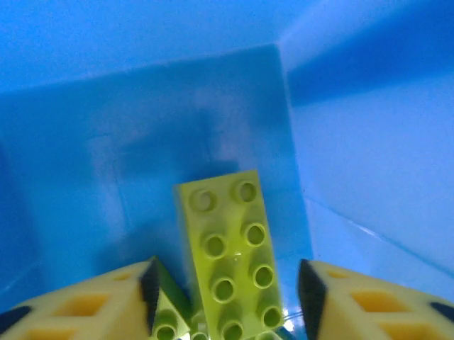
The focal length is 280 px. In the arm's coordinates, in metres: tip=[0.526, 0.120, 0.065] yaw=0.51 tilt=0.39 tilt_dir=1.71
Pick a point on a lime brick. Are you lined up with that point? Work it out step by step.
Lime brick: pixel (230, 248)
Spot straight below the gripper: (223, 261)
Error right in the image ≈ 0.004 m
Error up in the image ≈ 0.005 m
Image right, in the arm's axes = (cos(yaw), sin(yaw)) = (cos(0.51), sin(0.51)) = (0.873, 0.488)
Image up, in the arm's axes = (-sin(yaw), cos(yaw)) = (-0.488, 0.873)
Move = error right × image right + error up × image up = 0.004 × (0.873, 0.488) + 0.005 × (-0.488, 0.873) = (0.001, 0.006) m
New position = tip + move = (0.526, 0.120) + (0.001, 0.006) = (0.527, 0.126) m
Distance to move = √(0.001² + 0.006²) = 0.006 m
Lined up (within 0.02 m)? 0.006 < 0.02, so yes
